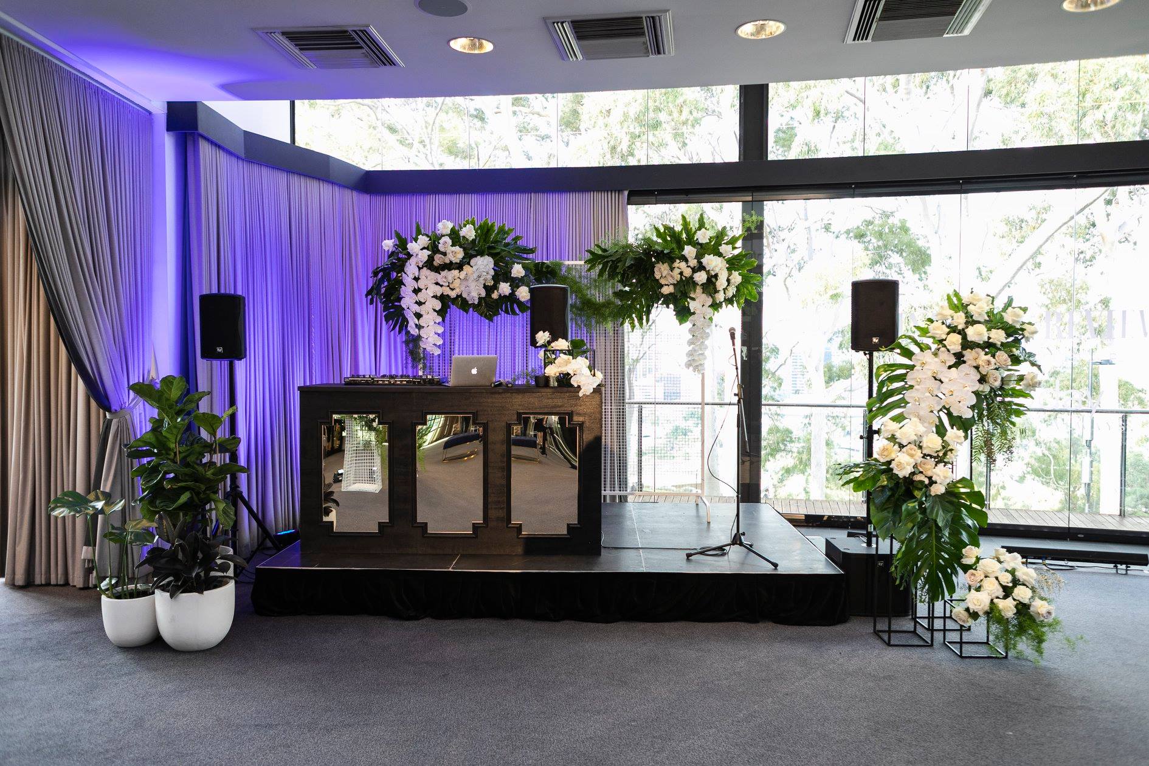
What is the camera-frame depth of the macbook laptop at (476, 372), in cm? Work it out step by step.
Edge pixels: (451, 370), (496, 369)
Real span parallel to the image plane ≈ 29.1 cm
Span in pixels = √((496 − 451)² + (370 − 369)²) = 45 px
Focal length ≈ 750 px
Distance from the camera = focal length × real span ÷ span in pixels = 750 × 29.1 ÷ 45 = 485.0 cm
